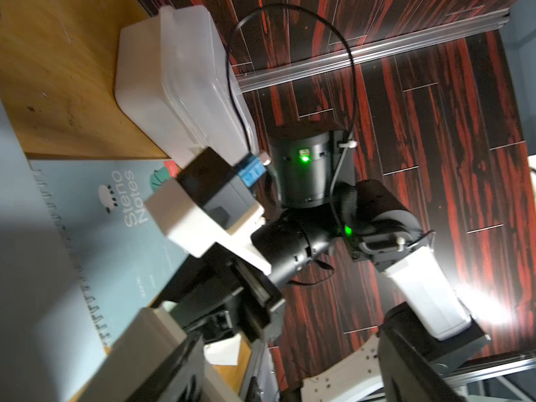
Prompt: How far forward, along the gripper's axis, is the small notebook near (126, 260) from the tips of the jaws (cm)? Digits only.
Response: 13.6

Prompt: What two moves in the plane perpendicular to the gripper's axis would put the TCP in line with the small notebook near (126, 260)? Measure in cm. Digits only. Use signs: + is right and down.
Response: [-17.1, 7.0]

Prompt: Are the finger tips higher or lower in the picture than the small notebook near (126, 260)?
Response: lower

